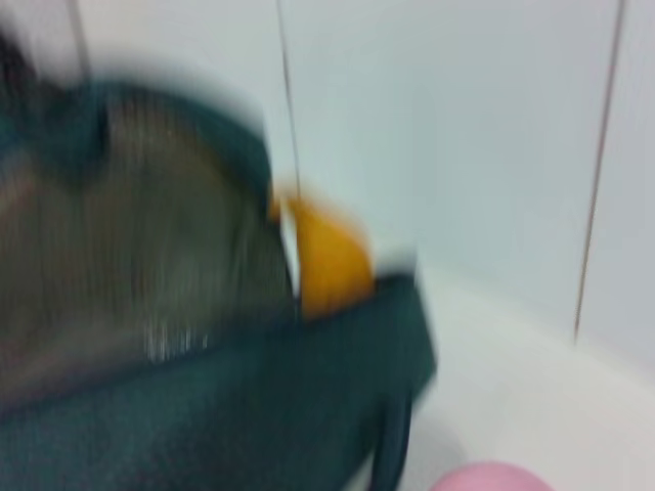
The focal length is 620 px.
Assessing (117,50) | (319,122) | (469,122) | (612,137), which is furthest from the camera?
(117,50)

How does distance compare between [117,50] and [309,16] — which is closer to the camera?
[309,16]

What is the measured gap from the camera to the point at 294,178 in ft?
2.257

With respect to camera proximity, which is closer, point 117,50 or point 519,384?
point 519,384

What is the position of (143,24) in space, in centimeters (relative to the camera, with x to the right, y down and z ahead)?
(-25.1, -29.5, 82.5)

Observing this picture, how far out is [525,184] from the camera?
0.447 meters

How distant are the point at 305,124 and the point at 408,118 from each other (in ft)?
0.488

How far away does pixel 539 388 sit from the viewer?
0.438 meters

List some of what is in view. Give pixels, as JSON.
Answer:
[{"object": "bag", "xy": [206, 410]}]

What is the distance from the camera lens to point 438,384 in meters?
0.447

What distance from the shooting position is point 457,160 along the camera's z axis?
0.489 m

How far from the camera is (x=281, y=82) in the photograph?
626mm

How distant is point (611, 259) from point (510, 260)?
0.086m

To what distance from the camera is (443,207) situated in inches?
20.59

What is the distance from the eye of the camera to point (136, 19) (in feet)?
2.749

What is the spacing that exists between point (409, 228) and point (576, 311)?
0.550 ft

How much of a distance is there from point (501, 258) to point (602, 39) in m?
0.186

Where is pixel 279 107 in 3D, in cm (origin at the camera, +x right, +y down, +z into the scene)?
(-5.7, -14.6, 64.8)
